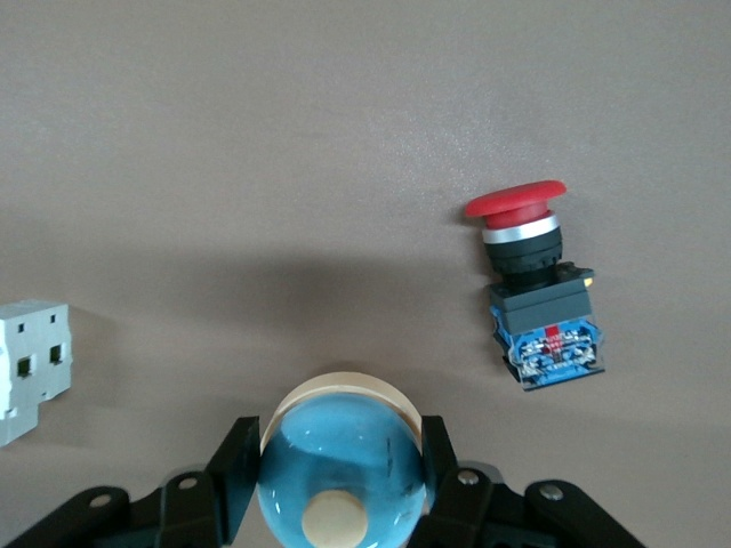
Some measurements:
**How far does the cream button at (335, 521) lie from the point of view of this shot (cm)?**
13.4 centimetres.

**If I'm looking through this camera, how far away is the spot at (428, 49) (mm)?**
185 millimetres.

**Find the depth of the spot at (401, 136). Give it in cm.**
19.0 centimetres.

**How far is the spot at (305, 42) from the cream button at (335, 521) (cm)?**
18.3 centimetres.

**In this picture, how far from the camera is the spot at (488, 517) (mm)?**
100 millimetres.

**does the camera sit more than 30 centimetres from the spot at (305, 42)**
No.

